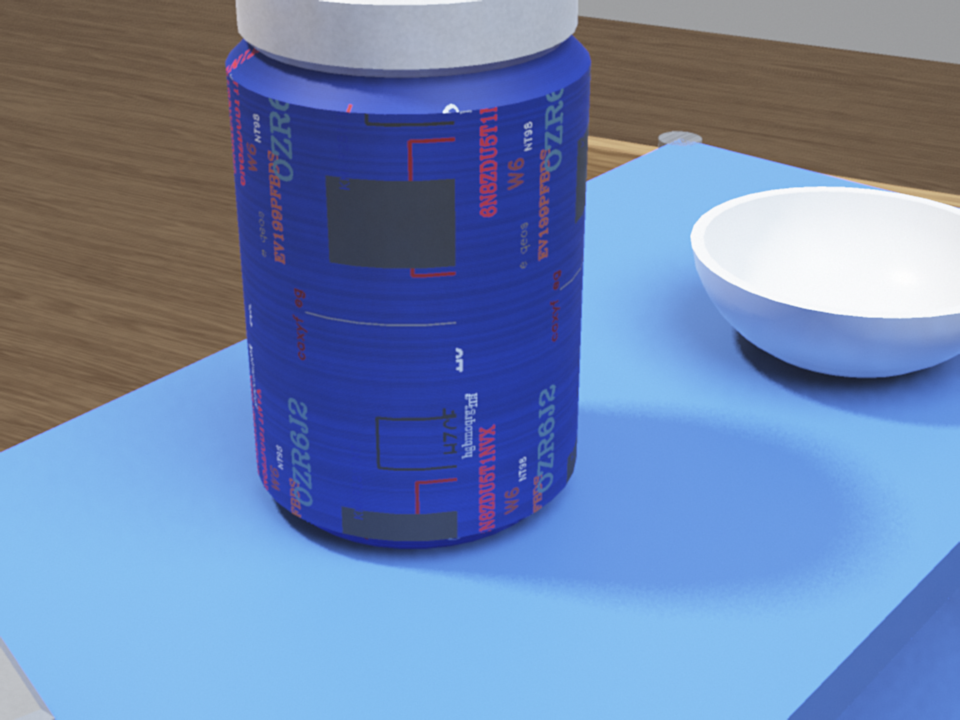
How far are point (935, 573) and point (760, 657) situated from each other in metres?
0.050

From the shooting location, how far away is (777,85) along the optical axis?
4566 millimetres

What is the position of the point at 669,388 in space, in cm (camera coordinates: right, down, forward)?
(4.6, 0.7, 36.6)

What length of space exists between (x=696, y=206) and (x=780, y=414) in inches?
5.19

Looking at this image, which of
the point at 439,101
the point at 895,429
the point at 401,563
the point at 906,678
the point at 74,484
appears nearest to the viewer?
the point at 439,101

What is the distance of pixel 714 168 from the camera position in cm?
50.2

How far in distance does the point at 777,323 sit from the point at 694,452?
3.8 cm

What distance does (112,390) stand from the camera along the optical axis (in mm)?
2853

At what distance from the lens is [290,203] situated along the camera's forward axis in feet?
0.892

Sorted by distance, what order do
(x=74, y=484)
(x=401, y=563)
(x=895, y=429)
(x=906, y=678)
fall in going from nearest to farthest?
(x=401, y=563), (x=74, y=484), (x=895, y=429), (x=906, y=678)

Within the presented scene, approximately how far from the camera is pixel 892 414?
35.5 cm

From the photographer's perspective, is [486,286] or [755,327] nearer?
[486,286]

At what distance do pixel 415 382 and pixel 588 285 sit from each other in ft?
0.480

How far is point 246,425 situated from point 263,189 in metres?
0.088

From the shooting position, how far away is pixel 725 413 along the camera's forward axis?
1.165 ft

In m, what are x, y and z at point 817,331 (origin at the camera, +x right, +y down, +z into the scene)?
(0.077, -0.007, 0.346)

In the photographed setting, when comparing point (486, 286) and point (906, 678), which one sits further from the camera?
point (906, 678)

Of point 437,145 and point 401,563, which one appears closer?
point 437,145

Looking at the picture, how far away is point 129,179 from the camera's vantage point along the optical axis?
3848 mm

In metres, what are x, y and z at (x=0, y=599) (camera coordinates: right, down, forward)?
(-0.092, 0.046, 0.290)

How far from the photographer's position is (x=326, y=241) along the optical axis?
27.1 centimetres

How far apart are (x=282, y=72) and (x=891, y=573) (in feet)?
0.498

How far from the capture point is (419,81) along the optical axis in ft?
0.850
